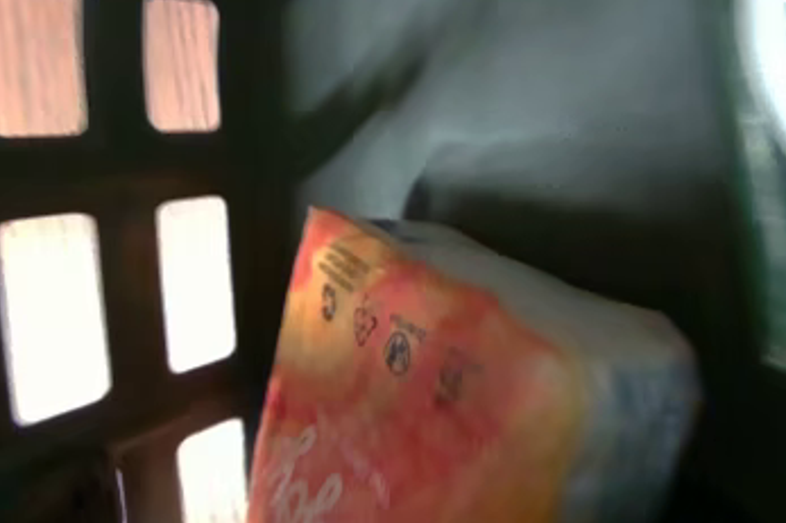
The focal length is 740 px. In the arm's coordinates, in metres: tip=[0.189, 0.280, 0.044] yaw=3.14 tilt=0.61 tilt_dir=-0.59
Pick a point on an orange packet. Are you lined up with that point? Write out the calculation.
Orange packet: pixel (422, 433)
Where the gripper would land if it went straight down: (351, 490)
Offset right in the image ≈ 0.015 m
Offset up in the image ≈ 0.014 m
Image right, in the arm's axes = (cos(yaw), sin(yaw)) = (cos(3.14), sin(3.14)) = (-1.000, 0.002)
Image up, in the arm's axes = (-sin(yaw), cos(yaw)) = (-0.002, -1.000)
Move = offset right × image right + offset up × image up = 0.015 × (-1.000, 0.002) + 0.014 × (-0.002, -1.000) = (-0.015, -0.014) m
New position = tip + move = (0.189, 0.280) + (-0.015, -0.014) = (0.174, 0.266) m
Length of the move = √((-0.015)² + (-0.014)²) = 0.021 m
Lined up (within 0.02 m)? 0.021 ≥ 0.02, so no
